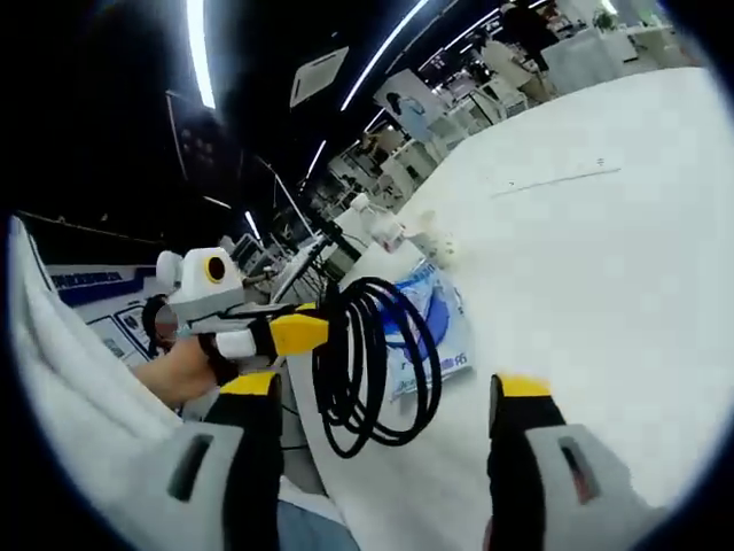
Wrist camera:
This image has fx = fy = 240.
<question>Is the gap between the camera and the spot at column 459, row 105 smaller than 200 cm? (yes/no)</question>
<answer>No</answer>
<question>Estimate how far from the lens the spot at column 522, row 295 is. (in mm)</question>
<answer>I'd say 235 mm.</answer>
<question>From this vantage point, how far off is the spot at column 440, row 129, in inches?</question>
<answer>The depth is 98.7 in.</answer>
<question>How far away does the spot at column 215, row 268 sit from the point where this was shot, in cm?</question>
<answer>About 18.7 cm from the camera.</answer>
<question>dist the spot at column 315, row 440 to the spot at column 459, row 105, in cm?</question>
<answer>About 386.3 cm apart.</answer>
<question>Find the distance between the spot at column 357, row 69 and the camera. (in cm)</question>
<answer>Approximately 339.1 cm.</answer>
